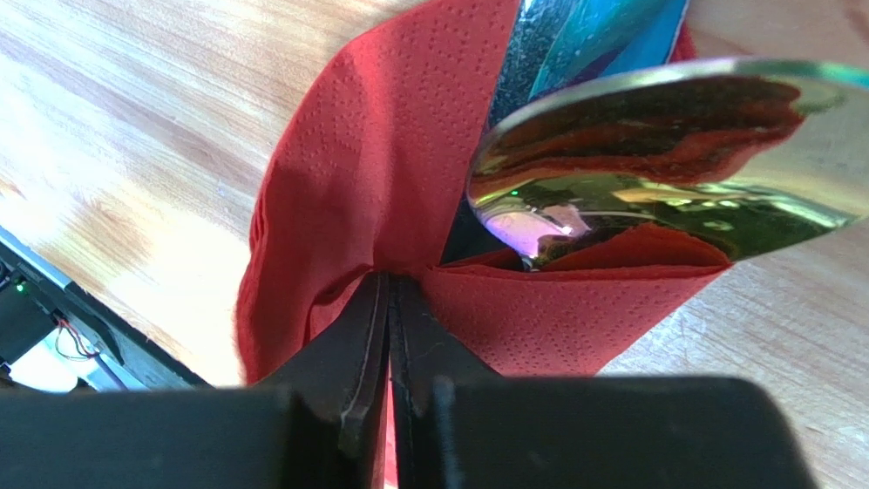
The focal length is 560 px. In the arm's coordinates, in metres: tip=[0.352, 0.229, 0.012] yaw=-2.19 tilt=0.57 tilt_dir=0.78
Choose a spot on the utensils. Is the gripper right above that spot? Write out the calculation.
Utensils: at (695, 157)
Spot straight below the gripper: (397, 277)
Offset right in the image ~ 0.053 m
Offset up in the image ~ 0.070 m
Image right, in the arm's axes = (cos(yaw), sin(yaw)) = (cos(-2.19), sin(-2.19)) = (-0.580, -0.814)
Image up, in the arm's axes = (-sin(yaw), cos(yaw)) = (0.814, -0.580)
Move = offset right * image right + offset up * image up = 0.053 * (-0.580, -0.814) + 0.070 * (0.814, -0.580) = (0.026, -0.084) m
Goal = tip + move = (0.352, 0.229) + (0.026, -0.084) = (0.378, 0.145) m
Length of the move = sqrt(0.026**2 + (-0.084)**2) = 0.088 m
Lined up (within 0.02 m)? 0.088 >= 0.02, so no
